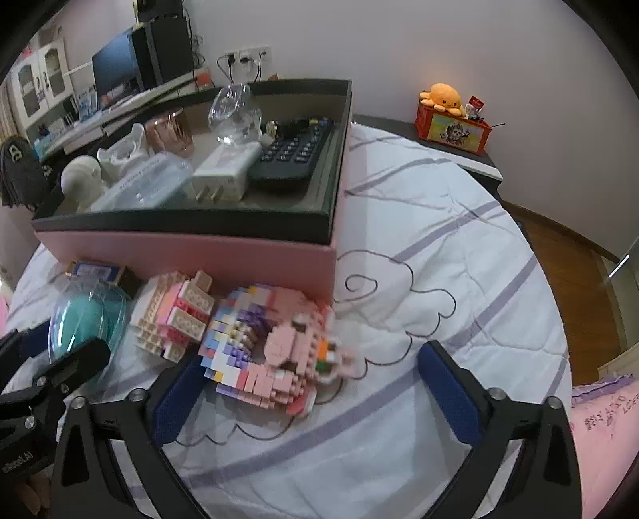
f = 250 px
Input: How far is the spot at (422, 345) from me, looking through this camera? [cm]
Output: ~10.4 cm
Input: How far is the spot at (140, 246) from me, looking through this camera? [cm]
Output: ~9.9 cm
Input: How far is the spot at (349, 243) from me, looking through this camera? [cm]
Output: ~14.3 cm
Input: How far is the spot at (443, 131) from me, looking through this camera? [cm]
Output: ~83.4 cm
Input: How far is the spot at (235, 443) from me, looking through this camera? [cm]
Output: ~8.3 cm
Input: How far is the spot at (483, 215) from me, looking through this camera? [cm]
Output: ~15.8 cm
